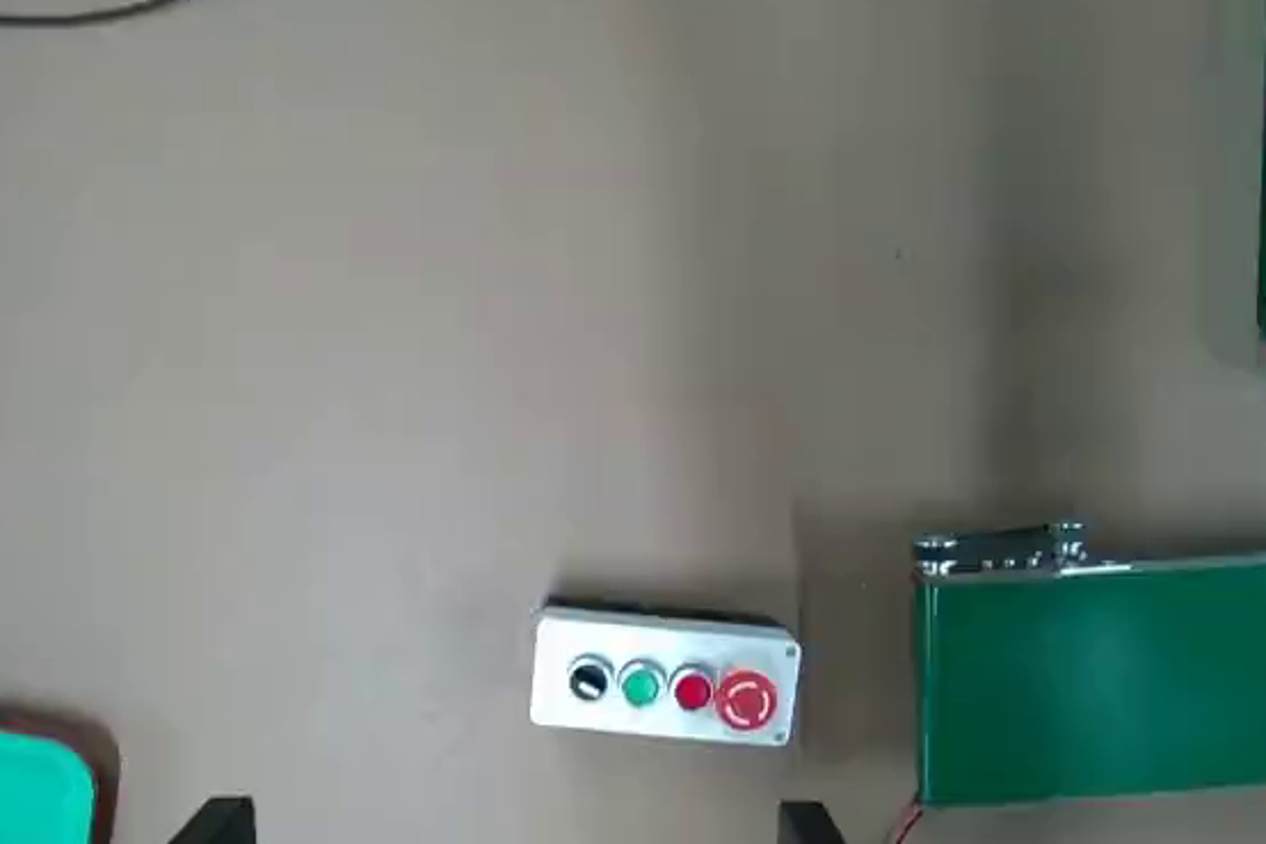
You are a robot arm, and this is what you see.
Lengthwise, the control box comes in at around seventeen centimetres.
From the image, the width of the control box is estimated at eight centimetres.
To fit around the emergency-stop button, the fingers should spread four centimetres.
